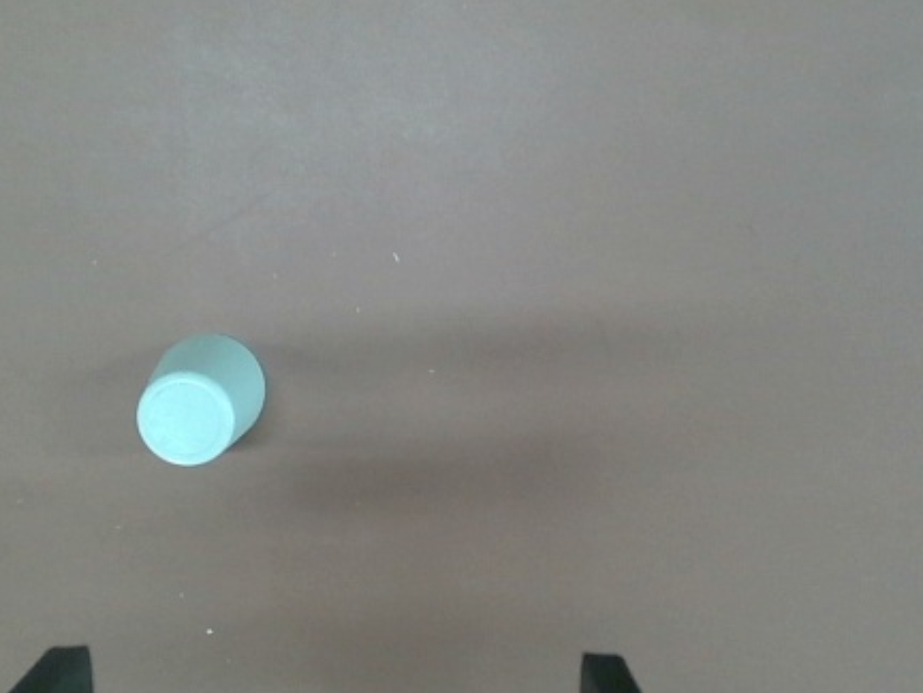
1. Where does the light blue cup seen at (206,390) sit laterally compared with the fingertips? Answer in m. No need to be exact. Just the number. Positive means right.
-0.10
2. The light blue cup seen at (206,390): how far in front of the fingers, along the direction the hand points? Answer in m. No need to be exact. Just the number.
0.31
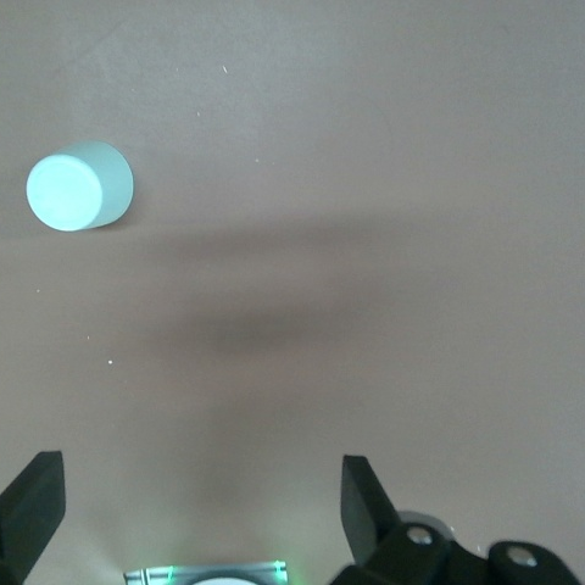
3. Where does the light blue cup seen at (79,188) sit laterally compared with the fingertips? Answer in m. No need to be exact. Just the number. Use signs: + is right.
-0.10
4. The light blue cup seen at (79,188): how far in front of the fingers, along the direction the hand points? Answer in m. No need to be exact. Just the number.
0.20
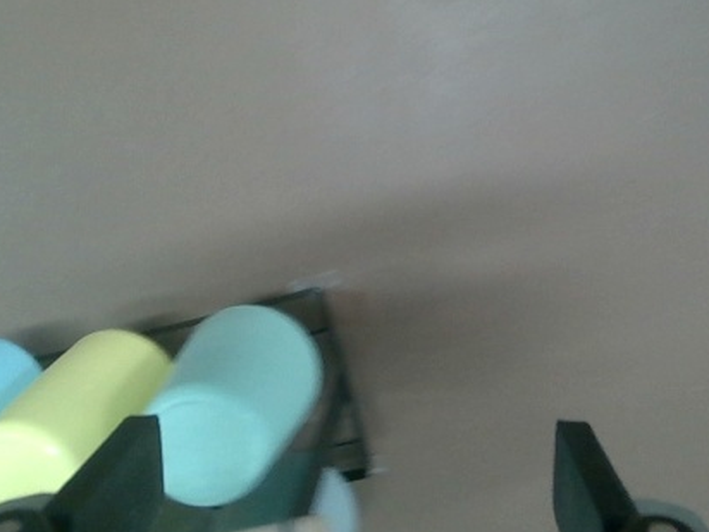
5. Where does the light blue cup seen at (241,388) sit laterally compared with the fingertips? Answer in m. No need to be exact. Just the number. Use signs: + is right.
-0.06
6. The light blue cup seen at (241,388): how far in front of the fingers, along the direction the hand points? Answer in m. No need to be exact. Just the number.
0.12
